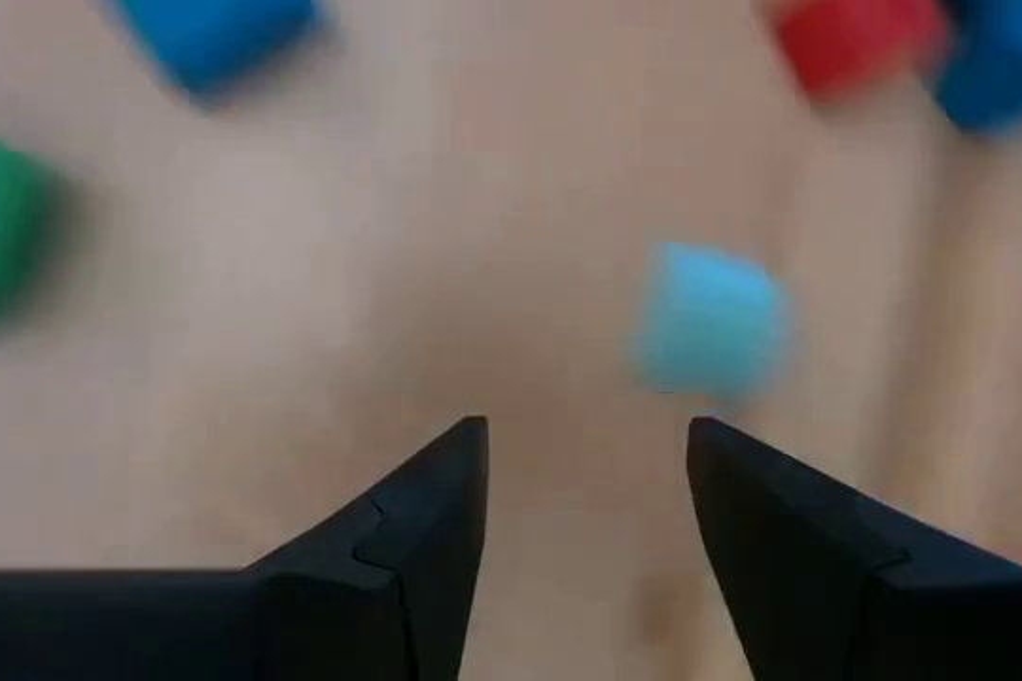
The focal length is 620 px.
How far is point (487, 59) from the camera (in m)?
0.15
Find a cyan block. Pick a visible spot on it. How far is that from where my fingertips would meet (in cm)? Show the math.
Where the fingertips would meet: at (584, 453), depth ≈ 11.0 cm
Cyan block: at (714, 331), depth ≈ 14.5 cm
Forward = object depth − fingertip depth = 14.5 − 11.0 = 3.5 cm
Right of the fingertips ≈ 3.4 cm
Down from the fingertips ≈ -2.2 cm
Total distance = √(forward² + right² + down²) = √(3.5² + 3.4² + (-2.2)²) = 5.4 cm
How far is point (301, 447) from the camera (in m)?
0.14
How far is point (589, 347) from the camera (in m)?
0.16
